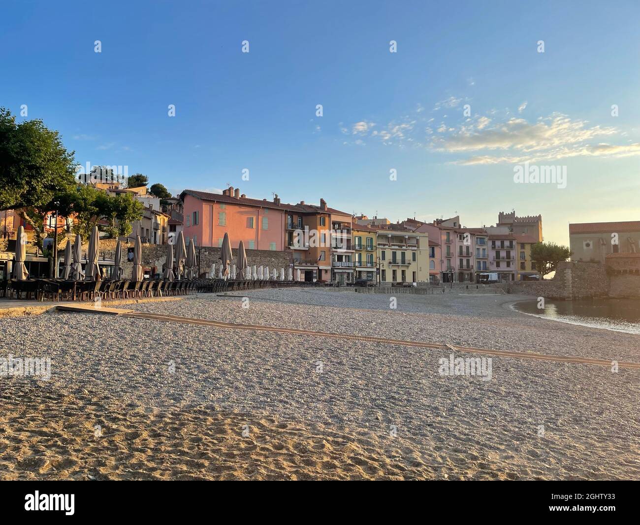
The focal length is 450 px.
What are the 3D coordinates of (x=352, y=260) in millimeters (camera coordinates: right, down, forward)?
(4890, -294, 66500)

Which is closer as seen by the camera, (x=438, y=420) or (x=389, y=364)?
(x=438, y=420)

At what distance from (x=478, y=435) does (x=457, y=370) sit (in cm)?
330

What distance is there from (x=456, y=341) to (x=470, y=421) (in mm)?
6713

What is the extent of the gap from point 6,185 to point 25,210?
473 inches

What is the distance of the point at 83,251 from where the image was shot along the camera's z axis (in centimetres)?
3316

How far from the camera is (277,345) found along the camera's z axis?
9383 millimetres

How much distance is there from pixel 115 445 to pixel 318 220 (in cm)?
5845

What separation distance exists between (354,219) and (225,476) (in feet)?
222

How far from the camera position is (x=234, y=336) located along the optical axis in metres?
10.0

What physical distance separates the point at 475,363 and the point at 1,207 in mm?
19688

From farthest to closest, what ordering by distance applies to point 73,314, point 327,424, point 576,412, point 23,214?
point 23,214
point 73,314
point 576,412
point 327,424

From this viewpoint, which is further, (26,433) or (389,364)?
(389,364)

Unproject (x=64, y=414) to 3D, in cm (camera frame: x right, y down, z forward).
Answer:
(-276, 164, 481)

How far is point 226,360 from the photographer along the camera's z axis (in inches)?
309

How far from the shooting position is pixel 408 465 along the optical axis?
154 inches

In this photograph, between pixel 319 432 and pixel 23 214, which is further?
pixel 23 214

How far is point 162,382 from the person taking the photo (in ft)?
20.6

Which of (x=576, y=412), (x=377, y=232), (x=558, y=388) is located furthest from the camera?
(x=377, y=232)

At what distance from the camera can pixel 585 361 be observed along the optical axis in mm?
10273

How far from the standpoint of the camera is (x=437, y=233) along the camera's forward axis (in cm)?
7831

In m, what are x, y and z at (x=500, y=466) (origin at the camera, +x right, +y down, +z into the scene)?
(1.63, 1.84, 4.02)

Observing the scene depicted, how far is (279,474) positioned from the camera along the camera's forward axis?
11.6ft
